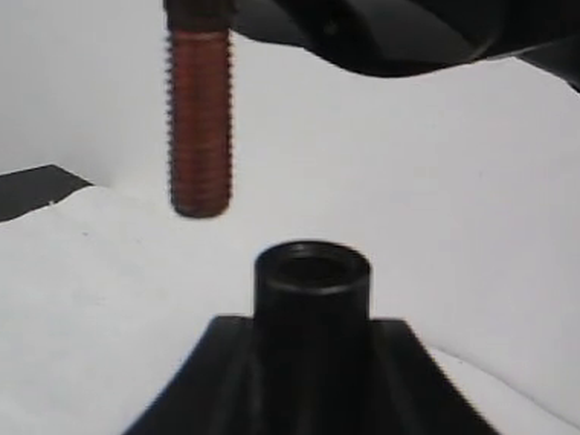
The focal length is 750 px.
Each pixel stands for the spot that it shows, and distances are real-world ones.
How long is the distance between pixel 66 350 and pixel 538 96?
1.445ft

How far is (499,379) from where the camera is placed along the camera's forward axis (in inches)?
29.64

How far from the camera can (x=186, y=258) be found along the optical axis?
751 millimetres

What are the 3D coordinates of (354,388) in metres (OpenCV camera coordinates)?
(0.009, 0.024, 0.111)

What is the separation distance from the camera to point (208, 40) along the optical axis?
0.101 meters

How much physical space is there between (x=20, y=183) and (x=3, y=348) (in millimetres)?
294

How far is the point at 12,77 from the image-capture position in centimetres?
84.1

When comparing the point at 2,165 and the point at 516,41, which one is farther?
the point at 2,165

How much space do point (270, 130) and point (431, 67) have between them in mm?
598

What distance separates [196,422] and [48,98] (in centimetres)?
80.7

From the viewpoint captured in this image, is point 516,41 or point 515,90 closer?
point 516,41

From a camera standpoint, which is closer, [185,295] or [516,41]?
[516,41]

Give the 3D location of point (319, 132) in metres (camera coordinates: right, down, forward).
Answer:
(0.029, -0.085, 0.739)

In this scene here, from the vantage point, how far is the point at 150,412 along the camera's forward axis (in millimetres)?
88

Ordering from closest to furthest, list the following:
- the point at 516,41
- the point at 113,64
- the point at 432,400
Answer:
the point at 432,400 → the point at 516,41 → the point at 113,64

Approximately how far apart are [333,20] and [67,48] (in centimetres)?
70.6

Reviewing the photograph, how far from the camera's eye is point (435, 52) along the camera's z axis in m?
0.150

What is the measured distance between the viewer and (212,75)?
10.3cm

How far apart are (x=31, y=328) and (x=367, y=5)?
0.476 m

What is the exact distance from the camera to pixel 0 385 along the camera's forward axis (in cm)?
48.4

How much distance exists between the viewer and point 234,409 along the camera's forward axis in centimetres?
9.4

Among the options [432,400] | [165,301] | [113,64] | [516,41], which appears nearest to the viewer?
[432,400]

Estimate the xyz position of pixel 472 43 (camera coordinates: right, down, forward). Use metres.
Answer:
(0.034, -0.033, 0.140)
